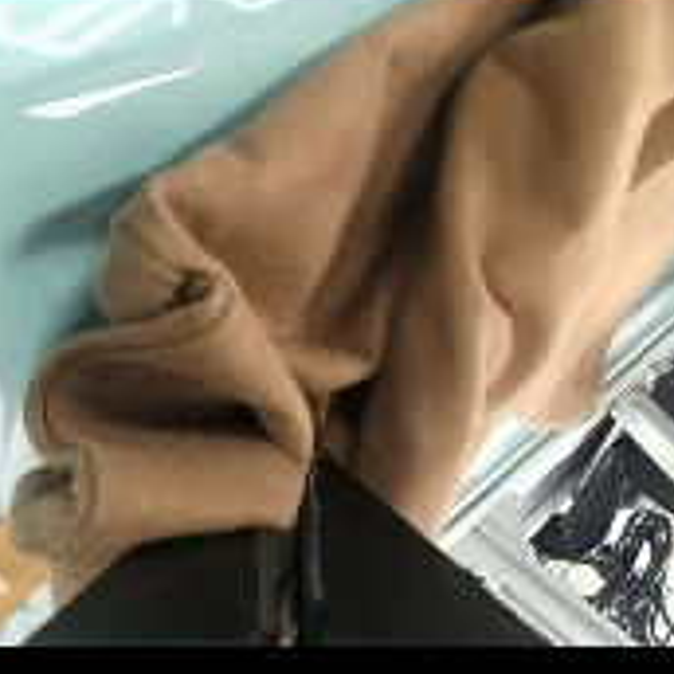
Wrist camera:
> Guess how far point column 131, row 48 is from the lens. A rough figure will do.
139 millimeters.
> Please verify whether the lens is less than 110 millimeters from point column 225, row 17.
Nope.
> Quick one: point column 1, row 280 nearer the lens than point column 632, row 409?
Yep.
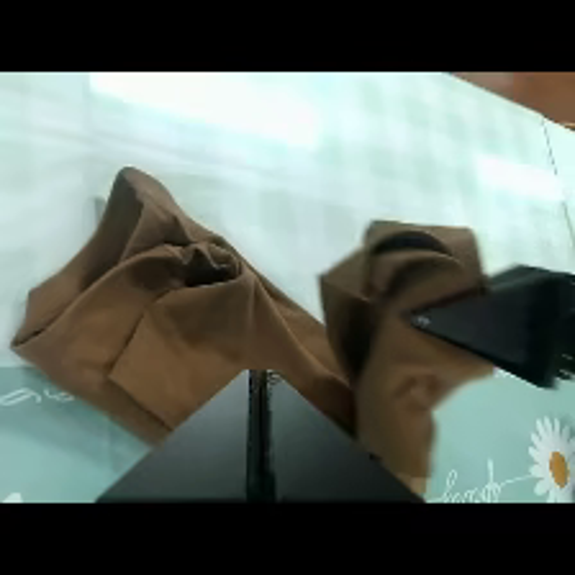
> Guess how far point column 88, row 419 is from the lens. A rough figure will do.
406 millimeters.
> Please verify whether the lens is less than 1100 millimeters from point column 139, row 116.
Yep.
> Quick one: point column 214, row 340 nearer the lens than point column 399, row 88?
Yep.
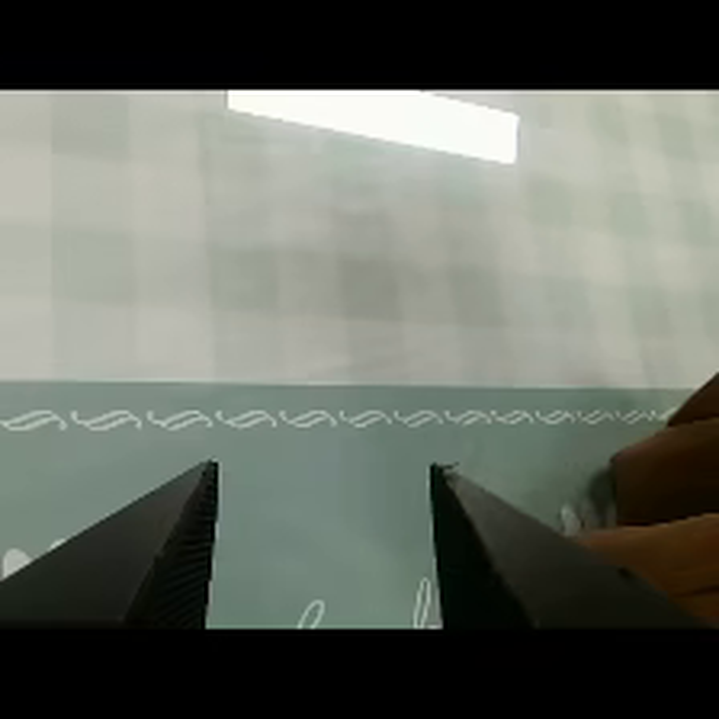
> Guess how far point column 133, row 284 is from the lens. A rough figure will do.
382 millimeters.
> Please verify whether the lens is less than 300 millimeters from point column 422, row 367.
Nope.
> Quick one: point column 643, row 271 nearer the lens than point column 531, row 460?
Nope.
